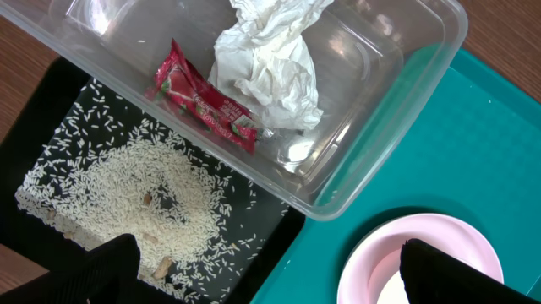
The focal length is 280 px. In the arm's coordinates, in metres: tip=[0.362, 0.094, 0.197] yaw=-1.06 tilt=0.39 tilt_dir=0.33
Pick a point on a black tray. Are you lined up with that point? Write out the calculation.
Black tray: pixel (30, 237)
Going straight down, the gripper lands at: (259, 188)
Gap right in the picture ≈ -0.237 m
Gap up in the picture ≈ -0.071 m
Picture right, in the arm's axes = (cos(yaw), sin(yaw)) = (cos(-1.06), sin(-1.06)) = (0.489, -0.872)
Picture up, in the arm's axes = (-sin(yaw), cos(yaw)) = (0.872, 0.489)
Move = gap right * picture right + gap up * picture up = -0.237 * (0.489, -0.872) + (-0.071) * (0.872, 0.489) = (-0.178, 0.172) m
New position = tip + move = (0.362, 0.094) + (-0.178, 0.172) = (0.184, 0.266) m
Distance to move = sqrt((-0.178)^2 + 0.172^2) = 0.248 m
Lined up (within 0.02 m)? 0.248 >= 0.02, so no
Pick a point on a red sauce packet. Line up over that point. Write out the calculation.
Red sauce packet: pixel (181, 83)
Going straight down, the gripper lands at: (259, 188)
Gap right in the picture ≈ -0.072 m
Gap up in the picture ≈ 0.086 m
Picture right, in the arm's axes = (cos(yaw), sin(yaw)) = (cos(-1.06), sin(-1.06)) = (0.489, -0.872)
Picture up, in the arm's axes = (-sin(yaw), cos(yaw)) = (0.872, 0.489)
Move = gap right * picture right + gap up * picture up = -0.072 * (0.489, -0.872) + 0.086 * (0.872, 0.489) = (0.040, 0.105) m
New position = tip + move = (0.362, 0.094) + (0.040, 0.105) = (0.402, 0.199) m
Distance to move = sqrt(0.040^2 + 0.105^2) = 0.112 m
Lined up before the move (within 0.02 m)? 0.112 >= 0.02, so no
